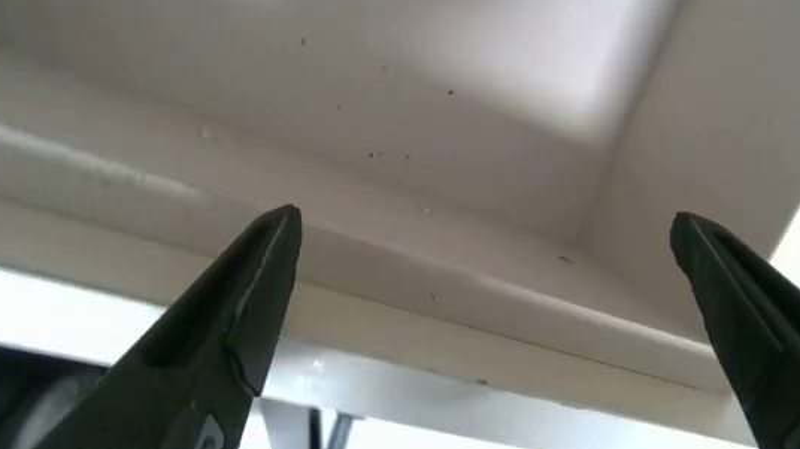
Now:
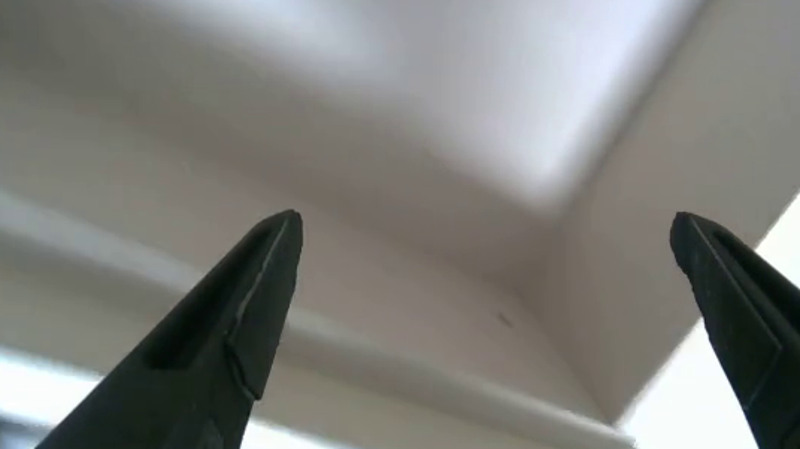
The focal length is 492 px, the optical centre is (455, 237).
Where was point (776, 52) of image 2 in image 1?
[736, 104]
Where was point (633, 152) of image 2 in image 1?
[611, 212]
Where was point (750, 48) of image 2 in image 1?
[710, 98]
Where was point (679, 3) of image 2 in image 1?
[638, 52]
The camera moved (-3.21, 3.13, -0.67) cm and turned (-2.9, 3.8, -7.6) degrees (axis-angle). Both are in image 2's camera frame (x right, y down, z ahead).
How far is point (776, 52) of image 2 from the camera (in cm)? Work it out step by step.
Same point in image 1: (736, 104)
Lens distortion: small
Without the rotation = (736, 104) rotated by (2.9, -3.8, 7.6) degrees = (714, 118)
Disparity in y = 118 - 52 = 66 px
Pixels from centre = 118 - 237 = -119 px
Depth = (focal length · move down - pixels from centre · move ahead) / disparity = (492 · 3.13 - (-119) · (-0.67)) / 66 = (1539.96 - 79.73) / 66 = 1460.23 / 66 = 22.1 cm
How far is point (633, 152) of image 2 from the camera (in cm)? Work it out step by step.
Same point in image 1: (611, 212)
Lens distortion: small
Without the rotation = (611, 212) rotated by (2.9, -3.8, 7.6) degrees = (580, 206)
Disparity in y = 206 - 152 = 54 px
Pixels from centre = 206 - 237 = -31 px
Depth = (focal length · move down - pixels from centre · move ahead) / disparity = (492 · 3.13 - (-31) · (-0.67)) / 54 = (1539.96 - 20.77) / 54 = 1519.19 / 54 = 28.1 cm
